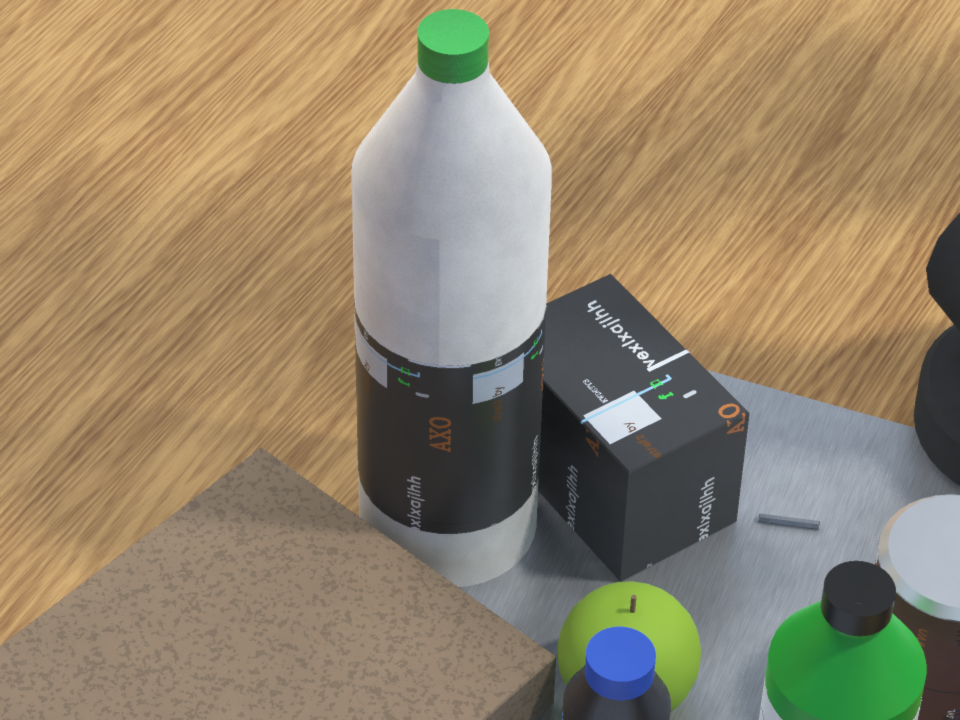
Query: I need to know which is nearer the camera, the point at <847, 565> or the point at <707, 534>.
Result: point at <847, 565>
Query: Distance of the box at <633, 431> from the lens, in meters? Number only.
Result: 1.37
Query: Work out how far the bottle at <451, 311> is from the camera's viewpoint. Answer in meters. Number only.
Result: 1.27
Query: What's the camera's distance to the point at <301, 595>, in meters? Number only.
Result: 1.35
